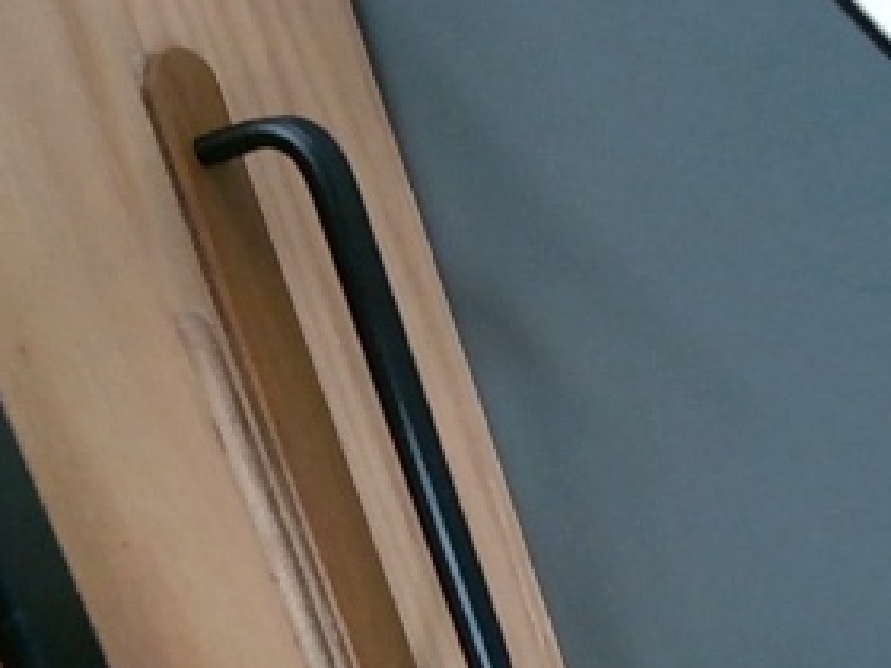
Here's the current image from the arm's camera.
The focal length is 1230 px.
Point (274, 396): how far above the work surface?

about 5.5 inches

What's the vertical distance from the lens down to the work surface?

about 15.3 inches

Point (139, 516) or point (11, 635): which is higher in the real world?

point (11, 635)

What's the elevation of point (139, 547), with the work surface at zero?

about 8.1 inches

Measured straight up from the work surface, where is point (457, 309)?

about 0.0 inches

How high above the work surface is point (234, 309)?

about 5.7 inches

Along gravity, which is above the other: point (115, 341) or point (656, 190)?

point (115, 341)

